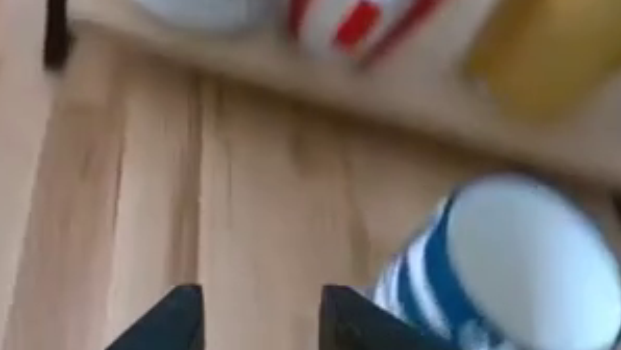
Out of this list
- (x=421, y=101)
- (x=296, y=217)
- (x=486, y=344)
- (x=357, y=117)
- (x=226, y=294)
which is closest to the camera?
(x=486, y=344)

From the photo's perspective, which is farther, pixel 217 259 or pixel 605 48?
pixel 605 48

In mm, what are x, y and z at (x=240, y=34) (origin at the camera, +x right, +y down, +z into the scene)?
(-41, -80, 387)

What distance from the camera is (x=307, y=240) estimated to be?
0.38 metres

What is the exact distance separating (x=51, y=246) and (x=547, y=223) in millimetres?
227

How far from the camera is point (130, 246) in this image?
333 millimetres

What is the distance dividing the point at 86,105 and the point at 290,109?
131 mm

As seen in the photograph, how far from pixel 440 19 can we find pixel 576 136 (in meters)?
0.12

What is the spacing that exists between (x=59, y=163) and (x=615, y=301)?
0.27 meters

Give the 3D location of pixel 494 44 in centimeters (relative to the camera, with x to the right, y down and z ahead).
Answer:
(10.7, -7.7, 42.4)

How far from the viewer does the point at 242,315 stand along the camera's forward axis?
338 millimetres

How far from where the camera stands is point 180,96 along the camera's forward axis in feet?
1.33

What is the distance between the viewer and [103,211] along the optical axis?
339mm

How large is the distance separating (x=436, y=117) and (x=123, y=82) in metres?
0.19

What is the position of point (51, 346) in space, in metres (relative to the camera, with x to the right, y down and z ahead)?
(-0.117, 0.078, 0.288)

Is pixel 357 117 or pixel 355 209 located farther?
pixel 357 117

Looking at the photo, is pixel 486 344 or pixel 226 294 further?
pixel 226 294

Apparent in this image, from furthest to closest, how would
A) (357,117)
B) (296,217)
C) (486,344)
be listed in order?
(357,117), (296,217), (486,344)

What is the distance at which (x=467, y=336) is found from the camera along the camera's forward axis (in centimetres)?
26.4

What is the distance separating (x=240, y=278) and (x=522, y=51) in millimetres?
207

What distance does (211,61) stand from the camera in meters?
0.38

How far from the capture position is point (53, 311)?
0.975ft

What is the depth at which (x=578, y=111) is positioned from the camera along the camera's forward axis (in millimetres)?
478
